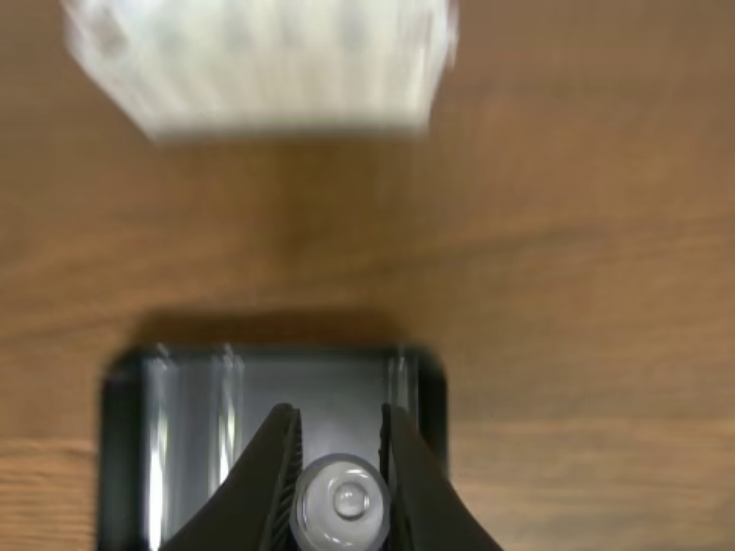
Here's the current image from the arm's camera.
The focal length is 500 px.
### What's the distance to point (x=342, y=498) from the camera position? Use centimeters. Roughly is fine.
roughly 8 centimeters

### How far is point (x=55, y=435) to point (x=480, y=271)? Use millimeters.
roughly 273 millimeters

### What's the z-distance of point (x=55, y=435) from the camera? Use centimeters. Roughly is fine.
roughly 29 centimeters

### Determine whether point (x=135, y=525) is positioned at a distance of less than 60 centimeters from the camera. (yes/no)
yes

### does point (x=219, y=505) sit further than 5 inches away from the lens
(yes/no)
no

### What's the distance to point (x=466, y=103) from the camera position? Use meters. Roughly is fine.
roughly 0.32 meters

